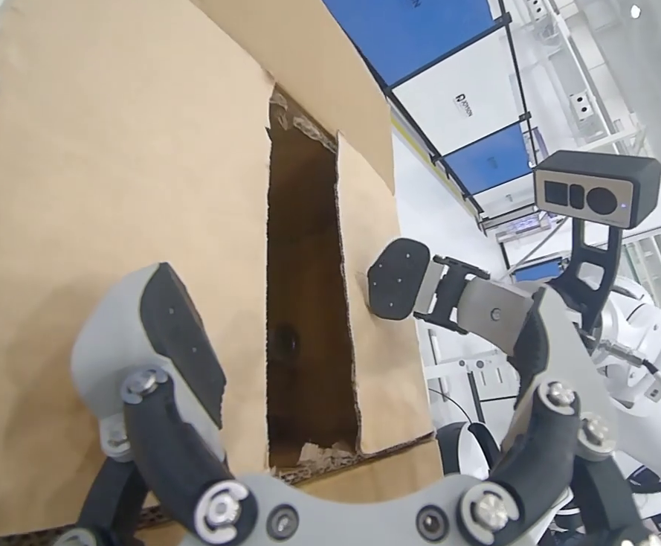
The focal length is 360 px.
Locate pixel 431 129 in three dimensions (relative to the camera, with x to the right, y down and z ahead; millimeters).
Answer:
(1007, -1440, 3464)

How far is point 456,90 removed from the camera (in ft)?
9.773

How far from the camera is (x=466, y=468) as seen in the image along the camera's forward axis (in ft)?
5.055

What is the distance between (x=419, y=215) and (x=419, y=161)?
79.2cm

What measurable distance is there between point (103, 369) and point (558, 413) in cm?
10.2

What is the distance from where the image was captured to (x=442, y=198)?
387.1cm

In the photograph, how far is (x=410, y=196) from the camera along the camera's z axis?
9.747ft

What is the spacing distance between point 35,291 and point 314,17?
293 mm

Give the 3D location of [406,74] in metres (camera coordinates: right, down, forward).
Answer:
(0.608, -1.604, 2.799)

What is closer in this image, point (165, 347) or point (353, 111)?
point (165, 347)

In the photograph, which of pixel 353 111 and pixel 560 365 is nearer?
pixel 560 365

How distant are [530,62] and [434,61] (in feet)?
12.005

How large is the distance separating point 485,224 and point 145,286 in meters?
5.872

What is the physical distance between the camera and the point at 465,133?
354.2 centimetres

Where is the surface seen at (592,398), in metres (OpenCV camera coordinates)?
(0.063, 0.031, 0.080)

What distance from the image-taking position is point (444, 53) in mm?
2618

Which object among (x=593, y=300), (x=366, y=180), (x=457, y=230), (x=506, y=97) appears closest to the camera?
(x=593, y=300)

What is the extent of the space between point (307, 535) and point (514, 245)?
667.5 centimetres

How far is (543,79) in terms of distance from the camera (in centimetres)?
508.4

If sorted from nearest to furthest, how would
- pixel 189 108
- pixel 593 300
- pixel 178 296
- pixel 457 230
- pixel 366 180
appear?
pixel 178 296
pixel 189 108
pixel 593 300
pixel 366 180
pixel 457 230

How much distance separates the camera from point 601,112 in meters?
5.066

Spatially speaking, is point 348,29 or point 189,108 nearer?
point 189,108

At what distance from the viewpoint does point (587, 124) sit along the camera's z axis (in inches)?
202.72
